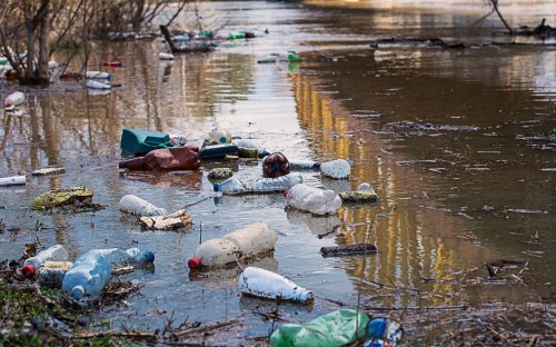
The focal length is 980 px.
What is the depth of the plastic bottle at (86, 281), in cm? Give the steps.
Endpoints: (102, 249), (73, 302)
True size ≈ 35.2 cm
Apparent size = √((102 - 73)² + (302 - 249)²) = 60 px
Depth = focal length × true size / apparent size = 980 × 35.2 / 60 = 574.9 cm
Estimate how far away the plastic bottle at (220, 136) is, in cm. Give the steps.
Endpoints: (205, 138), (231, 137)
True size ≈ 29.8 cm
Apparent size = √((231 - 205)² + (138 - 137)²) = 26 px
Depth = focal length × true size / apparent size = 980 × 29.8 / 26 = 1123.2 cm
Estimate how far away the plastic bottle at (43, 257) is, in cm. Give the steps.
Endpoints: (20, 272), (67, 250)
True size ≈ 33.5 cm
Apparent size = √((67 - 20)² + (272 - 250)²) = 52 px
Depth = focal length × true size / apparent size = 980 × 33.5 / 52 = 631.3 cm
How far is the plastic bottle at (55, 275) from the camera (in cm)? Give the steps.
Endpoints: (39, 267), (70, 267)
True size ≈ 19.5 cm
Apparent size = 70 - 39 = 31 px
Depth = focal length × true size / apparent size = 980 × 19.5 / 31 = 616.5 cm
